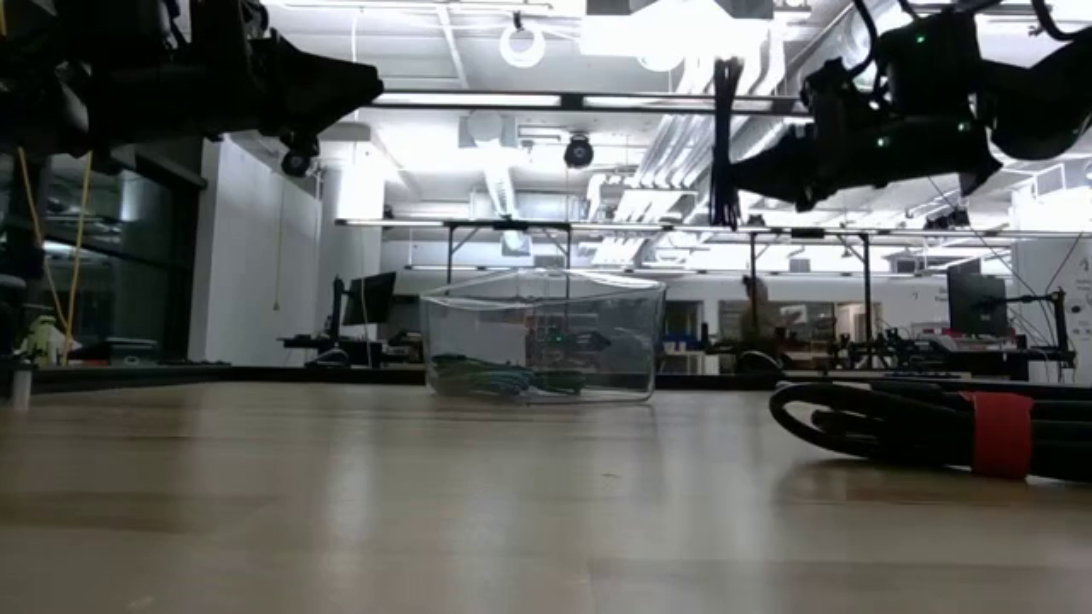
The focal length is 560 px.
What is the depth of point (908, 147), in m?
0.471
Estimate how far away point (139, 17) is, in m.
0.421
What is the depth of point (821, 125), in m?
0.432
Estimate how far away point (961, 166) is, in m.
0.471
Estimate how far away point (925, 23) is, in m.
0.474
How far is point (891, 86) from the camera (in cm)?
50.1
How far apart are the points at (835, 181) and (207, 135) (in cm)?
53.1
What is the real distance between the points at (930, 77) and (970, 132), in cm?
5.7
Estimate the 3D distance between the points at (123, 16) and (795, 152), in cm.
54.6
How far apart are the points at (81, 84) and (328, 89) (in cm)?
20.1
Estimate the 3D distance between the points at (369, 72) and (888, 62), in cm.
45.7
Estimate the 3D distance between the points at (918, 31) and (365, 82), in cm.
46.9
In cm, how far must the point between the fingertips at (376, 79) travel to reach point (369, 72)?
1.5
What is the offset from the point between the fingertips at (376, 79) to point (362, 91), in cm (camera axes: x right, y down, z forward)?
-1.4, 0.7, 0.8
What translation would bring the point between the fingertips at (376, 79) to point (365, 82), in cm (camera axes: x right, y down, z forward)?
-0.3, 0.9, -1.6
